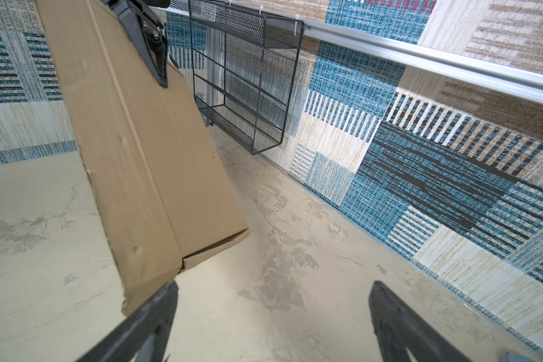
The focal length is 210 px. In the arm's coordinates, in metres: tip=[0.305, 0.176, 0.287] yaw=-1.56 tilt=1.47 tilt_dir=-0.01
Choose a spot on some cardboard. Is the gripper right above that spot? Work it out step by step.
Cardboard: pixel (172, 215)
Spot straight below the gripper: below the image
Offset right in the image ≈ -0.078 m
Offset up in the image ≈ 0.087 m
Image right, in the arm's axes = (cos(yaw), sin(yaw)) = (cos(-1.56), sin(-1.56)) = (0.011, -1.000)
Image up, in the arm's axes = (-sin(yaw), cos(yaw)) = (1.000, 0.011)
Move = offset right · image right + offset up · image up = -0.078 · (0.011, -1.000) + 0.087 · (1.000, 0.011) = (0.086, 0.079) m
Target = tip + move = (0.305, 0.176) + (0.086, 0.079) = (0.391, 0.255) m
Distance to move = √(0.086² + 0.079²) = 0.117 m
Lined up (within 0.02 m)? 0.117 ≥ 0.02, so no
